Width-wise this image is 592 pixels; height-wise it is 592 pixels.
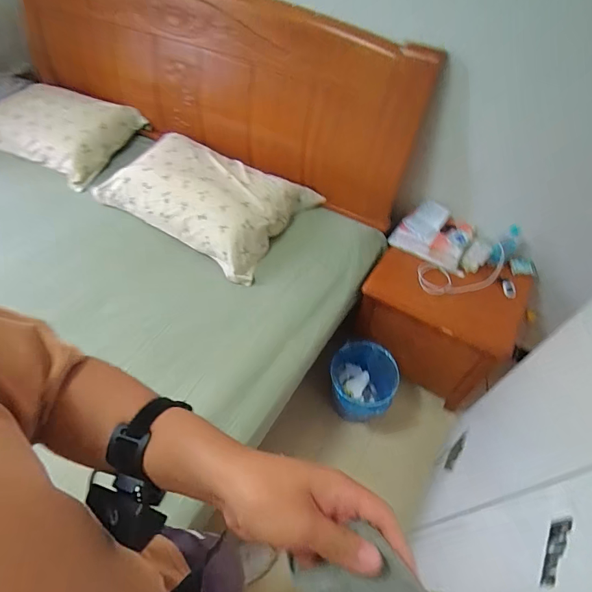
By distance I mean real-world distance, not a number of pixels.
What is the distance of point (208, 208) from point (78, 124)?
2.075ft

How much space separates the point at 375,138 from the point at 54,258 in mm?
1366

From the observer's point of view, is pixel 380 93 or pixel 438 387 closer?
pixel 380 93

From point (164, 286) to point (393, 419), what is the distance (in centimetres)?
100.5

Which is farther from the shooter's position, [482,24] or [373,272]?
[373,272]

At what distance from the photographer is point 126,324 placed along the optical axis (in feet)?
3.527

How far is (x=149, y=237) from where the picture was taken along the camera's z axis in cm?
131.3

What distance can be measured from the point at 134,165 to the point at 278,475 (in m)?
1.257

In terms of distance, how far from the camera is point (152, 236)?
1318 mm

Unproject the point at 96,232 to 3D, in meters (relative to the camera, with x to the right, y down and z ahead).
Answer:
(-0.724, -0.232, 1.309)

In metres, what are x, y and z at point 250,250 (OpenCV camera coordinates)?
(-0.155, -0.155, 1.222)

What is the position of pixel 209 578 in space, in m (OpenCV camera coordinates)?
(-0.146, 0.478, 0.612)

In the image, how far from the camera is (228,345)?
1059 millimetres

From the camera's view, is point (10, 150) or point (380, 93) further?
point (10, 150)

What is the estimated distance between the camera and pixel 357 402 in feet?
4.119

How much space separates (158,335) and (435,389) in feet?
3.499

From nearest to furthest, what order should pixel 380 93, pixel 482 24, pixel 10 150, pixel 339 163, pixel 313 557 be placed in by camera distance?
pixel 313 557, pixel 482 24, pixel 380 93, pixel 10 150, pixel 339 163

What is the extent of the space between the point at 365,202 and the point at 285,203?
0.860m

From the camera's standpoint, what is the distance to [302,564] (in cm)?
26.6

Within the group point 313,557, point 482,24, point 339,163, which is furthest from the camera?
point 339,163

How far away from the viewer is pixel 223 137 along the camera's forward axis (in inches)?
63.56

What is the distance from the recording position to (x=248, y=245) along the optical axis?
121.6 centimetres

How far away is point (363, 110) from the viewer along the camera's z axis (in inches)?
53.43
